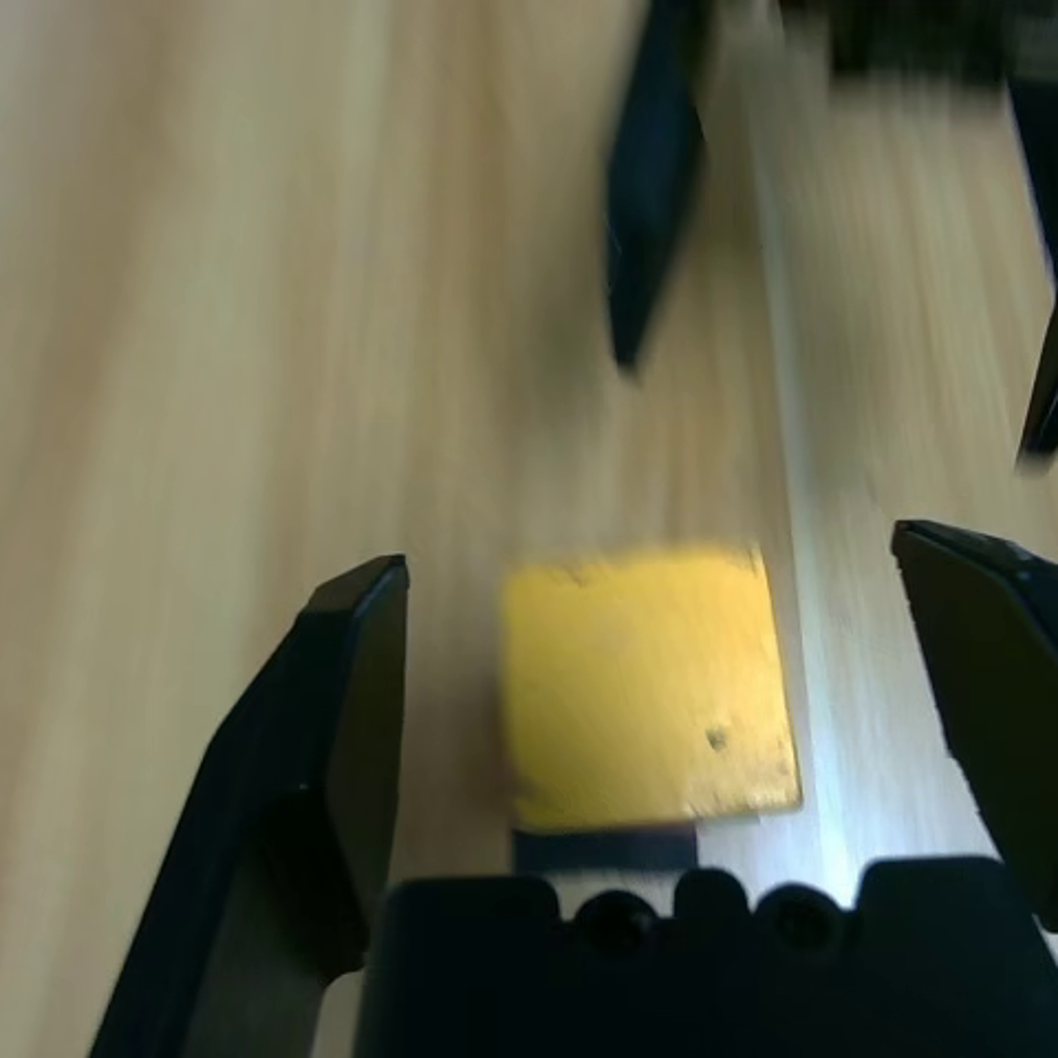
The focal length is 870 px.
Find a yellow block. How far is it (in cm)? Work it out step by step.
Position in the image: (642, 666)
Opposite edges: (505, 706), (781, 673)
Size in pixels = √((781 - 505)² + (706 - 673)²) = 278 px
Actual size ≈ 5.1 cm
Depth = focal length × actual size / size in pixels = 870 × 5.1 / 278 = 16.0 cm
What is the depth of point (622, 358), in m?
0.17
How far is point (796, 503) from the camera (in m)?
0.25
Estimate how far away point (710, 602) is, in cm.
16.4
